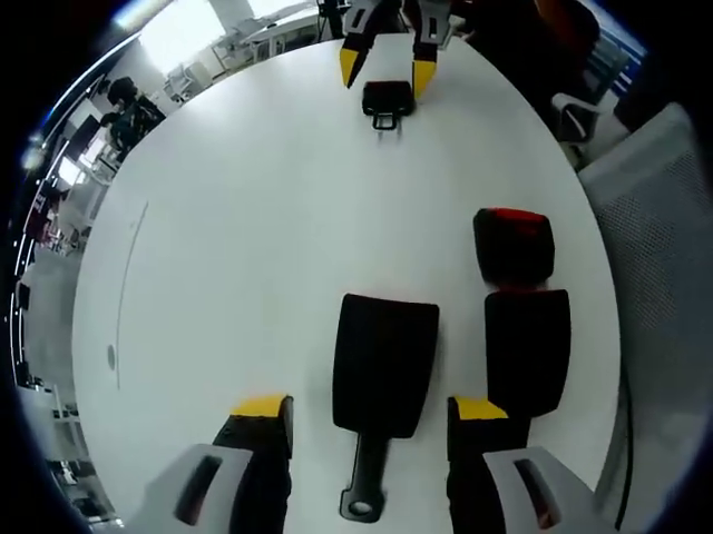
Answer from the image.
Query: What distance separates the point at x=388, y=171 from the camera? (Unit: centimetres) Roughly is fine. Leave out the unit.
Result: 17
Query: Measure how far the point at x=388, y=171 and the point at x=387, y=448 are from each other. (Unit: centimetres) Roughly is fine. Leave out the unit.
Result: 20
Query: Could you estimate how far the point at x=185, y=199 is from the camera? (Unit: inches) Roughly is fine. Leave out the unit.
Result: 8
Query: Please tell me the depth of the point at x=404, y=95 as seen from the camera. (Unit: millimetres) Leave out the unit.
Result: 172
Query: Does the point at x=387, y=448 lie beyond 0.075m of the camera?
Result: yes
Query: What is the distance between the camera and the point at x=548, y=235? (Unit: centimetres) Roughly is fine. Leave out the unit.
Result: 11
